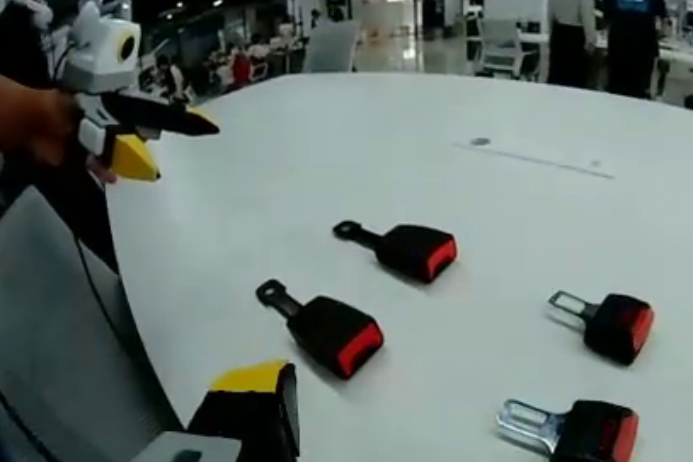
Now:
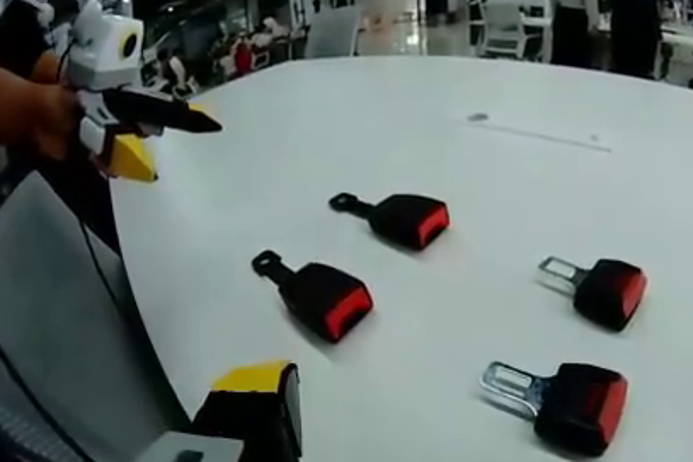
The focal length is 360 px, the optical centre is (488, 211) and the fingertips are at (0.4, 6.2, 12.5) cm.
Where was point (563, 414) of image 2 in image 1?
[577, 449]
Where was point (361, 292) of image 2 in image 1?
[372, 328]
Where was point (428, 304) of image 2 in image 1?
[438, 339]
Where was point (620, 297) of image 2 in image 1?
[629, 333]
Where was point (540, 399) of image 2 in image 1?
[555, 435]
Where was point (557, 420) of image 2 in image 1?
[572, 455]
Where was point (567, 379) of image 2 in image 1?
[581, 415]
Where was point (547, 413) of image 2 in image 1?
[562, 448]
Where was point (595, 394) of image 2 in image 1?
[608, 430]
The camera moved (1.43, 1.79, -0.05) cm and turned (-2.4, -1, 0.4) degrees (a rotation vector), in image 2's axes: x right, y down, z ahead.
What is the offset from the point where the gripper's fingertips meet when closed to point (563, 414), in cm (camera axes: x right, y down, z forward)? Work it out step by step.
In image 1: (577, 449)
Lens distortion: too large to triangulate
Estimated depth ≈ 17.9 cm
Right of the camera ≈ 4.3 cm
Down from the camera ≈ 11.6 cm
Offset = (right, down, depth) - fingertips = (4.3, 11.6, 17.9) - (0.4, 6.2, 12.5) = (3.9, 5.4, 5.4) cm
If I closed now, would that point be between the fingertips? no
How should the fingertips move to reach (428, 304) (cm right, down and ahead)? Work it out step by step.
In image 1: (438, 339)
Lens distortion: small
With the camera's turn undone = (438, 339) rotated by (2.4, 1, -0.4) degrees = (446, 322)
Parallax in x = 446 - 428 = 18 px
Pixels from centre = 446 - 488 = -42 px
Depth = (focal length * move right - pixels from centre * move ahead) / parallax = (360 * 1.43 - (-42) * (-0.05)) / 18 = (514.8 - 2.1) / 18 = 512.7 / 18 = 28.5 cm
Right of the camera ≈ -4.9 cm
Down from the camera ≈ 7.6 cm
Offset = (right, down, depth) - fingertips = (-4.9, 7.6, 28.5) - (0.4, 6.2, 12.5) = (-5.3, 1.4, 16.0) cm
If I closed now, would that point be between the fingertips? no
